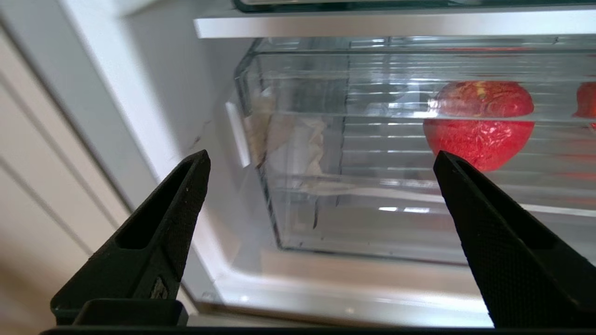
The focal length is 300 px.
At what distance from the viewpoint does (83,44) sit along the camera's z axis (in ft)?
0.543

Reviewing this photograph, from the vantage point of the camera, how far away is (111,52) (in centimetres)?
17.1

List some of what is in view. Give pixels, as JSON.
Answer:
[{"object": "drawer", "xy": [326, 223]}, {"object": "red fruit", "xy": [479, 123]}]

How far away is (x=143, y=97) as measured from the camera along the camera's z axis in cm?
19.0

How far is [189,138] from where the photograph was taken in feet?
0.709

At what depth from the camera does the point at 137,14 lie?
165 mm

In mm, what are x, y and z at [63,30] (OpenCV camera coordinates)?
(-126, -73, 159)

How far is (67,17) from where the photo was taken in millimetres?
157

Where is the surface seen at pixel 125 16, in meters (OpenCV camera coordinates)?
(-0.095, -0.083, 0.163)

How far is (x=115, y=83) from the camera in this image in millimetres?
181

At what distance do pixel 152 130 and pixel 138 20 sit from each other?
0.226ft

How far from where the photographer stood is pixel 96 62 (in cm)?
17.3
